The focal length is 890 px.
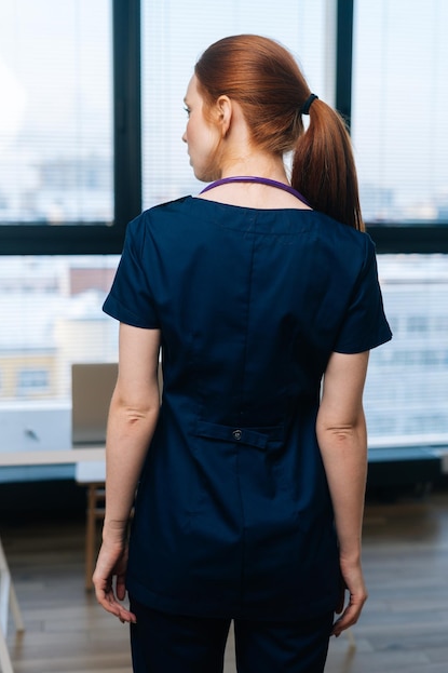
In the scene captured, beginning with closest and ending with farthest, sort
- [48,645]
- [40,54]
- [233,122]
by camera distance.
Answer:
1. [233,122]
2. [48,645]
3. [40,54]

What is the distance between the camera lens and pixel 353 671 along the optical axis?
263 cm

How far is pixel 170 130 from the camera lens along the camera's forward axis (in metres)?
3.82

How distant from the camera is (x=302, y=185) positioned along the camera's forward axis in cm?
139

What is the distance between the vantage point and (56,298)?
150 inches

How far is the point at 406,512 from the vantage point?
159 inches

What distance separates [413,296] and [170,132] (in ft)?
4.48

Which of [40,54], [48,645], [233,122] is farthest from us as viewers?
[40,54]

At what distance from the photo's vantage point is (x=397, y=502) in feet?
13.6

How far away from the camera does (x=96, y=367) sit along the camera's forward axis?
10.1 feet

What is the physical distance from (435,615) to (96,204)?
2112 millimetres

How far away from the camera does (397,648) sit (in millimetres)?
2781

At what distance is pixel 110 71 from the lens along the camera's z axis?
374cm

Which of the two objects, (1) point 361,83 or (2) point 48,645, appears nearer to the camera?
(2) point 48,645

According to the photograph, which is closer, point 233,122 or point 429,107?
point 233,122

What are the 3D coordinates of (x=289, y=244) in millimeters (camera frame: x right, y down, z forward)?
(93, -130, 1264)

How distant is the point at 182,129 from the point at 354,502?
2.74 m

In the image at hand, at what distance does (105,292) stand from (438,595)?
1831 millimetres

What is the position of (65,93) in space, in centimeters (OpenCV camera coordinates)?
(-66, -100, 370)

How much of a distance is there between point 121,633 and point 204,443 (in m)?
1.77

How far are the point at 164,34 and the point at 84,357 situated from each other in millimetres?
1409

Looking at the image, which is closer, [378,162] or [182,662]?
[182,662]

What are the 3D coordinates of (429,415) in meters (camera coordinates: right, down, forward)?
(0.99, 0.38, 4.30)
